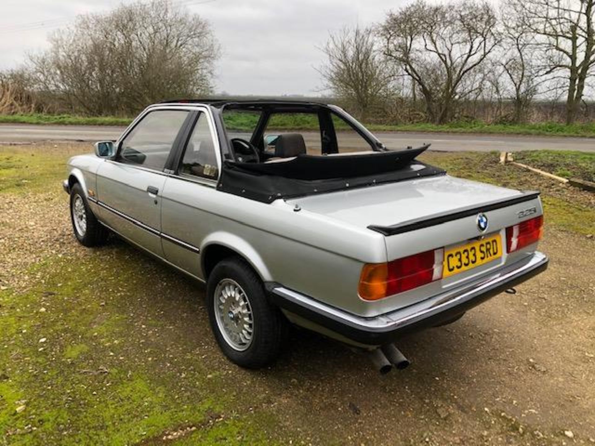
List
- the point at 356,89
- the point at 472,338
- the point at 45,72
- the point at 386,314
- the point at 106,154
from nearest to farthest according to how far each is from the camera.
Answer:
the point at 386,314 → the point at 472,338 → the point at 106,154 → the point at 356,89 → the point at 45,72

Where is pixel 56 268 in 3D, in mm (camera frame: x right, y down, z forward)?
(-2371, 453, 4621)

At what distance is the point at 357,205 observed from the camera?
2.69m

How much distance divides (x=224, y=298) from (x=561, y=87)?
22.2 meters

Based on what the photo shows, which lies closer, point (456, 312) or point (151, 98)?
point (456, 312)

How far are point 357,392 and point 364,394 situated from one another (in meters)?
0.05

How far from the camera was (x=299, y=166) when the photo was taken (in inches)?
114

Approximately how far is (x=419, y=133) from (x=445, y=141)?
9.83ft

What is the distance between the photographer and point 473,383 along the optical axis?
2.93 meters

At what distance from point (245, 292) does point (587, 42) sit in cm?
2157

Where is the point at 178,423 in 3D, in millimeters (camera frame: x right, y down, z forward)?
(-644, 1081, 2533)

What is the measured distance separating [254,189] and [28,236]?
4055mm

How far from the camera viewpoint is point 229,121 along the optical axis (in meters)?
3.53

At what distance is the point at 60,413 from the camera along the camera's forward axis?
8.48 feet

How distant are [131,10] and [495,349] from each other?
95.0ft

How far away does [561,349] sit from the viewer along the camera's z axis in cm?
333

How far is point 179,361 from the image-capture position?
3.09 m

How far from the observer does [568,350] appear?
10.9 feet

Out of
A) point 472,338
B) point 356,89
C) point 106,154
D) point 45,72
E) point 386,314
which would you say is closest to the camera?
point 386,314

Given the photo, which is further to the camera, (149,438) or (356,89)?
(356,89)

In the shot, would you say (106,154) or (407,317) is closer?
(407,317)

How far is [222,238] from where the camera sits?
2934 millimetres

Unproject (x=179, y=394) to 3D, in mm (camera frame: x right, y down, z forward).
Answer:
(-694, 1009, 2758)
